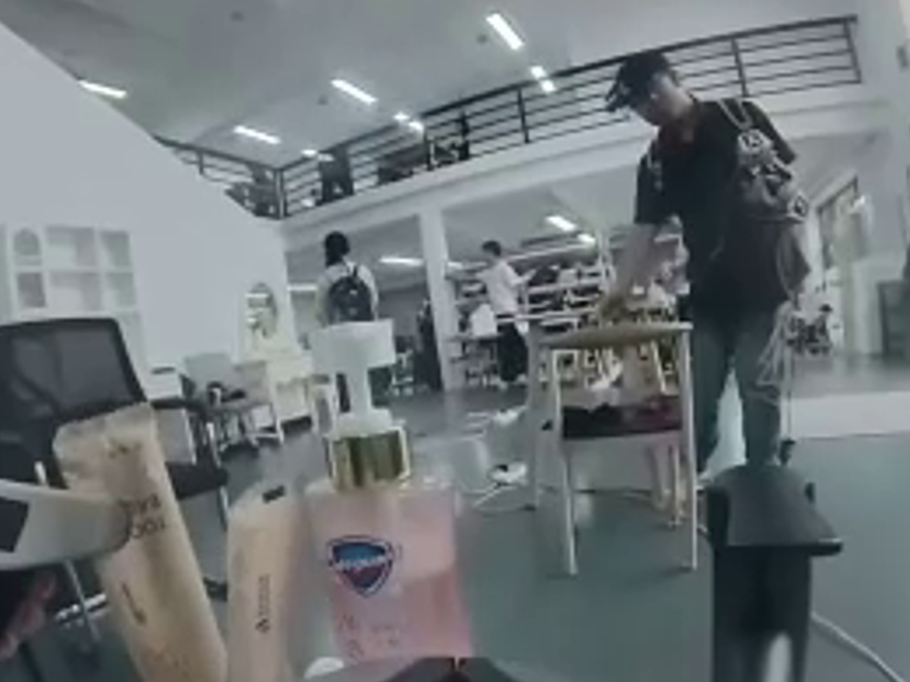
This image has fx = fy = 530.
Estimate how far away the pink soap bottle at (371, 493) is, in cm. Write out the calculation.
Physical size ~ 6.6 cm
Opposite edges: (305, 501), (448, 486)
Size in pixels = sqrt((448 - 305)**2 + (501 - 486)**2) = 144 px
Distance from the camera = focal length * physical size / size in pixels = 530 * 6.6 / 144 = 24.3 cm
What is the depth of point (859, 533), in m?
1.366
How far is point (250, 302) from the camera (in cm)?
474.6
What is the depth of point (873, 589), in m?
1.079
